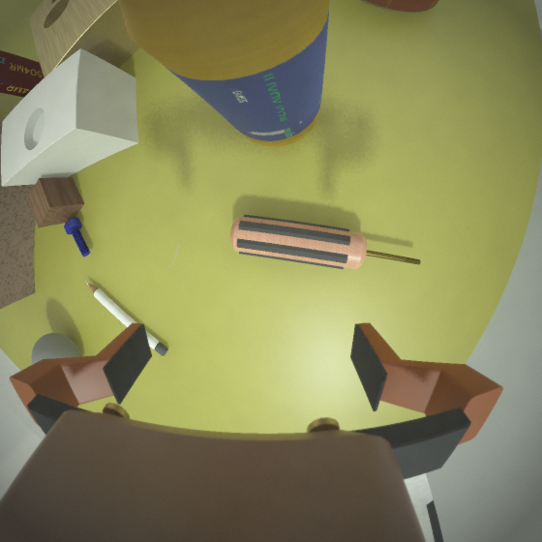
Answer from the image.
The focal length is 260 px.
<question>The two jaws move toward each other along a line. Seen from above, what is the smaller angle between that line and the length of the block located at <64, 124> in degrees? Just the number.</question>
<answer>7</answer>
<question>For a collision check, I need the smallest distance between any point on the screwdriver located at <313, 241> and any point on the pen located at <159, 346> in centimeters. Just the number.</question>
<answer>10.1</answer>
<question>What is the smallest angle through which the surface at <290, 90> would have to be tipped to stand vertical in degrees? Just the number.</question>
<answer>0</answer>
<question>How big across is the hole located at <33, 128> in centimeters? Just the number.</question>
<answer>2.8</answer>
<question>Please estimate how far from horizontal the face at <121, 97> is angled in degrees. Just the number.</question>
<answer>90</answer>
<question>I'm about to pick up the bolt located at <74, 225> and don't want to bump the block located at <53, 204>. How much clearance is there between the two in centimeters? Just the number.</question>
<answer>0.5</answer>
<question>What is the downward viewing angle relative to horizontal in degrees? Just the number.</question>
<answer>73</answer>
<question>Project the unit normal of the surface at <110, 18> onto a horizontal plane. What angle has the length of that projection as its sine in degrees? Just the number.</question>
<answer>90</answer>
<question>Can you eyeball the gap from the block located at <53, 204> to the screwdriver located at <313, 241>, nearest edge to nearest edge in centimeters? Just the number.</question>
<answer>13.4</answer>
